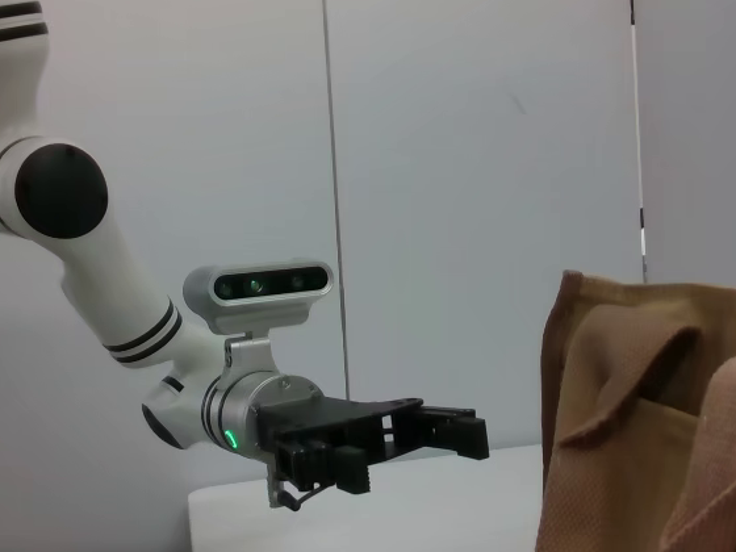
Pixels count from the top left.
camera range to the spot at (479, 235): 0.98 meters
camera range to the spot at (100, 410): 0.83 meters
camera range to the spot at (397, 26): 0.95 meters
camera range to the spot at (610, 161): 1.02 meters
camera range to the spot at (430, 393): 0.97 meters
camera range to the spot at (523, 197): 0.99 meters
